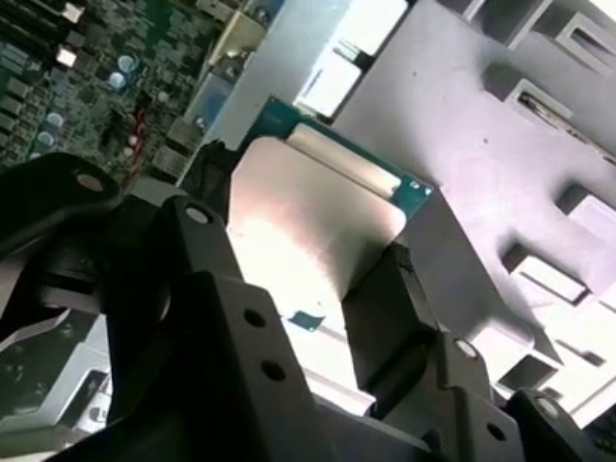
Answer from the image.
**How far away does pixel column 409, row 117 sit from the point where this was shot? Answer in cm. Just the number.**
33.8

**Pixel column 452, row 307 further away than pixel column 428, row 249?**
No

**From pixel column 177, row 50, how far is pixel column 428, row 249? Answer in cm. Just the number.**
16.1

